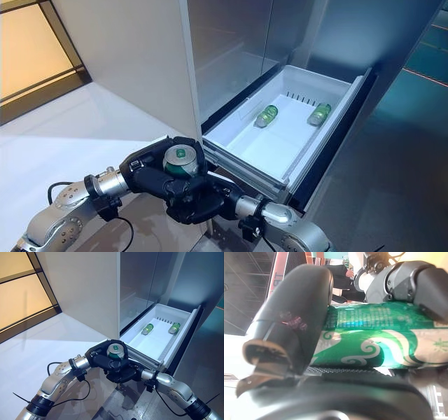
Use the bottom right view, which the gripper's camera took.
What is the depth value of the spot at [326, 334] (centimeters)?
About 6.7 cm.

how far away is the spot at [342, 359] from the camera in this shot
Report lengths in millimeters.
About 70 mm.

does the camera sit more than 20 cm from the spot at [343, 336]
No.

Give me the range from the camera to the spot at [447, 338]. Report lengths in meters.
About 0.064 m.

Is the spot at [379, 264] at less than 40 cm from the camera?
Yes.

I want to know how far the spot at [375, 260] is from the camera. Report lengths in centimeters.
About 21.2 cm.

